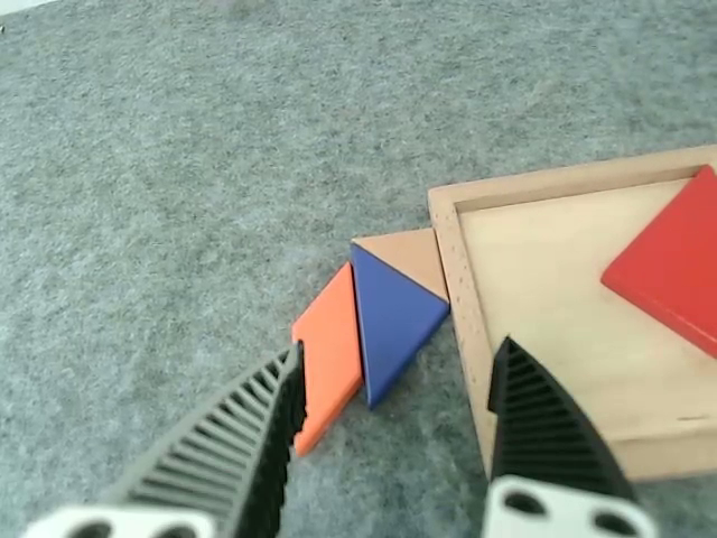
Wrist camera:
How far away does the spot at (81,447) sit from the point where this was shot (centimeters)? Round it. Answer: 19cm or so.
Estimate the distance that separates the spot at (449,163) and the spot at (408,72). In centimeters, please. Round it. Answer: roughly 6cm
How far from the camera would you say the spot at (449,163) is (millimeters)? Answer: Estimated at 229mm.
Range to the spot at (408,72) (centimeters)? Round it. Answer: About 26cm.
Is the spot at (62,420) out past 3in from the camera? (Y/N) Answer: Y
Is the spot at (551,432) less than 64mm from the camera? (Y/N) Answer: N
